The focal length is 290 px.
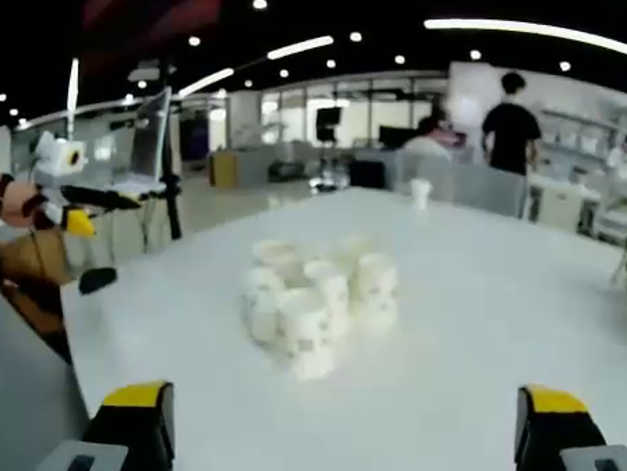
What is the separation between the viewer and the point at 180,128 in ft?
16.952

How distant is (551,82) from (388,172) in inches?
123.79

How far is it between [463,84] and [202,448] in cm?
537.0

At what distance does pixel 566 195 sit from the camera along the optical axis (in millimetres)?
1822

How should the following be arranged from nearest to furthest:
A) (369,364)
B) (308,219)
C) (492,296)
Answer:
(369,364)
(492,296)
(308,219)

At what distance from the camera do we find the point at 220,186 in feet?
16.772

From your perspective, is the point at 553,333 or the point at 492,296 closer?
the point at 553,333

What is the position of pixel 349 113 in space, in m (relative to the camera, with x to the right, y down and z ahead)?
(0.655, -2.418, 5.467)

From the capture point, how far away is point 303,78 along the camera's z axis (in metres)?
5.440

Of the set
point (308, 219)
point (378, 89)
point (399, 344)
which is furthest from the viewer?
point (378, 89)

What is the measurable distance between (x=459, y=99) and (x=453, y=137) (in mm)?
2257

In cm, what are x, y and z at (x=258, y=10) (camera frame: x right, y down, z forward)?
(-81.1, -299.7, 304.3)

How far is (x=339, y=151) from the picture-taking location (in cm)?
516.4

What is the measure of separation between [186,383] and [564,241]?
3.386 feet

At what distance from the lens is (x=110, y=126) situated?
14.162ft

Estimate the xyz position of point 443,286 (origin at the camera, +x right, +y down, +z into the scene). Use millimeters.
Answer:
(228, 88, 478)

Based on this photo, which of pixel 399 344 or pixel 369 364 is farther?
pixel 399 344

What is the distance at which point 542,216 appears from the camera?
200.6 centimetres

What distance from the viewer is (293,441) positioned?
0.727 ft

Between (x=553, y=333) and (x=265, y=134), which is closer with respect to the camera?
(x=553, y=333)

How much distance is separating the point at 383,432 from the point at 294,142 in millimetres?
5412

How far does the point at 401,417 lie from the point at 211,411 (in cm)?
19.4

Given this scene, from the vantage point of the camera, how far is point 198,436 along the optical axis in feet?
0.722
